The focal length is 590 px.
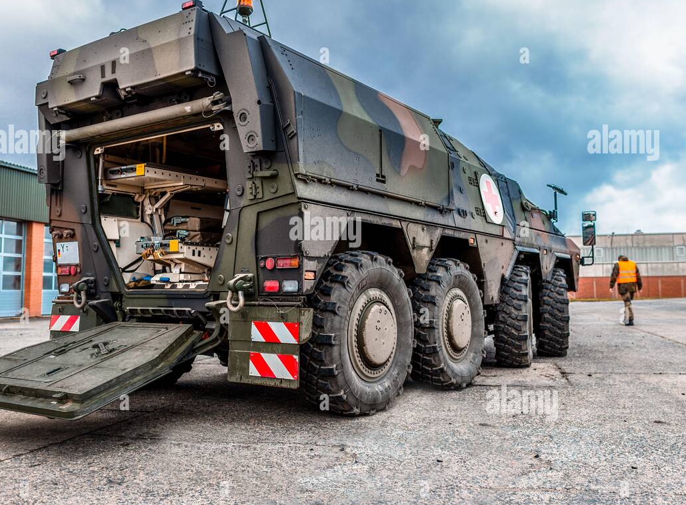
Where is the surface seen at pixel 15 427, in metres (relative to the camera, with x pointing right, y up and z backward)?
(-2.45, -1.31, -4.36)

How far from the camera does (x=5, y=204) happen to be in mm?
20017

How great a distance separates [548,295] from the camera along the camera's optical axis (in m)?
9.51

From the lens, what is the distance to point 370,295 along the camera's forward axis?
195 inches

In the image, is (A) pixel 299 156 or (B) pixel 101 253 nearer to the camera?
(A) pixel 299 156

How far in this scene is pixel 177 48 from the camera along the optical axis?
4.54 meters

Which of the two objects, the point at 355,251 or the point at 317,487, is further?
the point at 355,251

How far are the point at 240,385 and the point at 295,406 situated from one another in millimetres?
1502

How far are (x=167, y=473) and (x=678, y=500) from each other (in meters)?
2.64

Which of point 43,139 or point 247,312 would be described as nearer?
point 247,312

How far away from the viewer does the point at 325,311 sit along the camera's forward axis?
4.46 m

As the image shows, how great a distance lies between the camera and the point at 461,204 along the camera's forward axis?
699 cm

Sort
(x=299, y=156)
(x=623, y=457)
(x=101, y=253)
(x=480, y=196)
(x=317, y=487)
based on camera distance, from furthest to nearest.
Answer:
(x=480, y=196), (x=101, y=253), (x=299, y=156), (x=623, y=457), (x=317, y=487)

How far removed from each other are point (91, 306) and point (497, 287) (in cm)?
487

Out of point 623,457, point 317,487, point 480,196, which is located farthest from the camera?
point 480,196

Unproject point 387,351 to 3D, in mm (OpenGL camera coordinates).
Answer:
(374, -847, -5072)

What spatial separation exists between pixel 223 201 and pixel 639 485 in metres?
5.11

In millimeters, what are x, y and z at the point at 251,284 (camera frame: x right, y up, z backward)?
(-713, -248, -4583)

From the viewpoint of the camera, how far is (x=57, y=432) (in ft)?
13.7

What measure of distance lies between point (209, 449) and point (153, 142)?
3.48m

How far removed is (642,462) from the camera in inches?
141

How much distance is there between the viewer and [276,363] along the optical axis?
4.31m

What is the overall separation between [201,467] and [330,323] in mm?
1454
